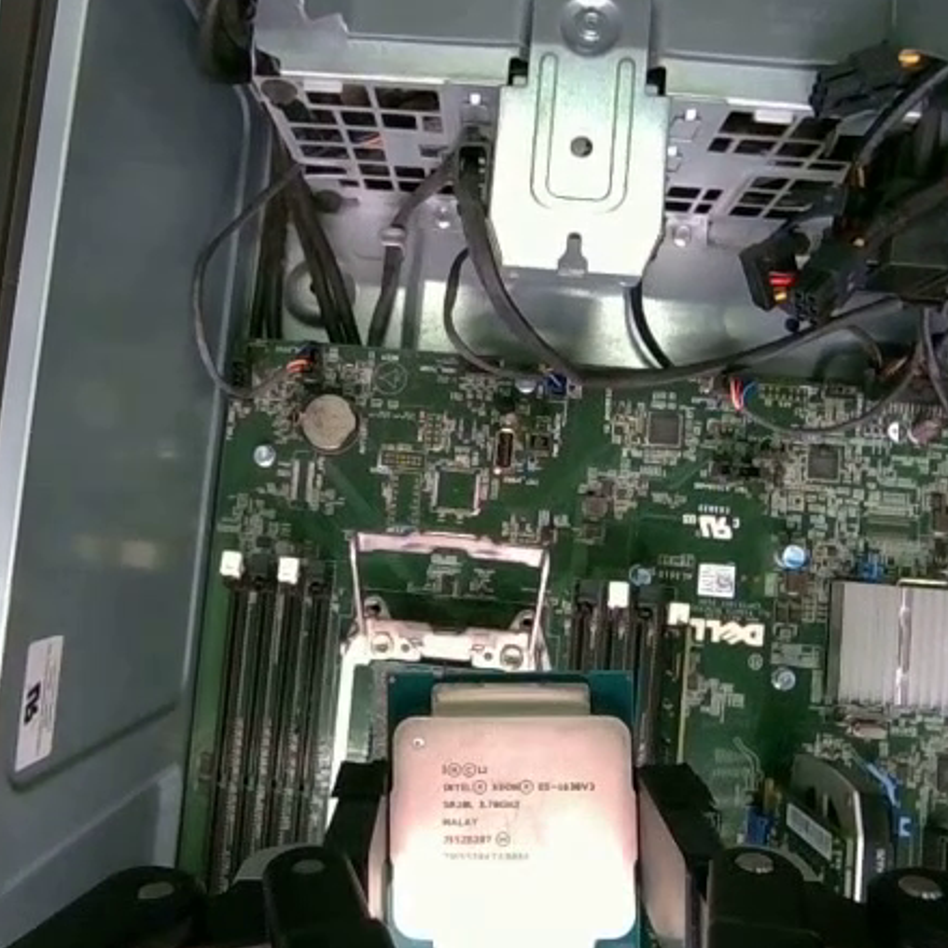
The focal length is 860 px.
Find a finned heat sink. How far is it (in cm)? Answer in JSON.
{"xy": [897, 645], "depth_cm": 29.4}
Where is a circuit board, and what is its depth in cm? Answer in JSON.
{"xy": [472, 468], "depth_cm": 31.5}
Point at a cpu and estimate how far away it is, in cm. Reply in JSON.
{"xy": [513, 826], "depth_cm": 14.7}
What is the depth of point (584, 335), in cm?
32.8
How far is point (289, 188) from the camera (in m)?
0.327
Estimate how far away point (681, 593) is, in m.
0.308
